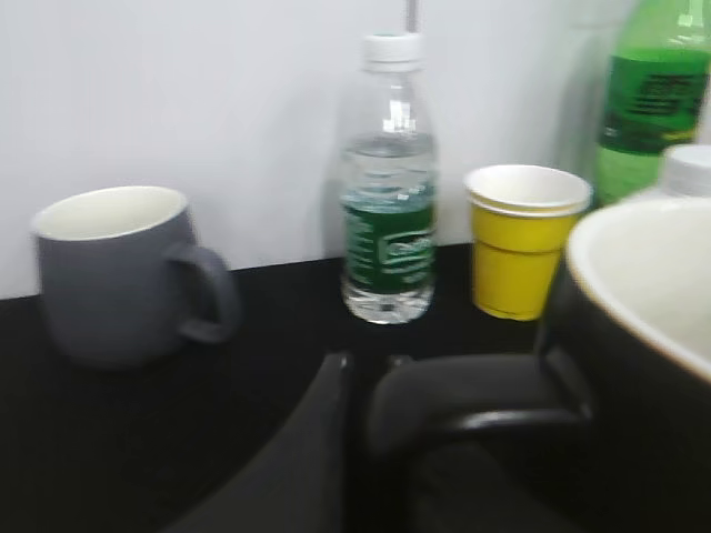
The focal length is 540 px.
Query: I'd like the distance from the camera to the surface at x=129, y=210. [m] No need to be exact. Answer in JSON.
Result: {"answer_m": 0.34}
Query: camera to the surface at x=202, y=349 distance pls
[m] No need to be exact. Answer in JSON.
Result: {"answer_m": 0.32}
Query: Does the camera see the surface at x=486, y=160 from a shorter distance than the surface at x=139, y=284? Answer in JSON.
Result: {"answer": false}
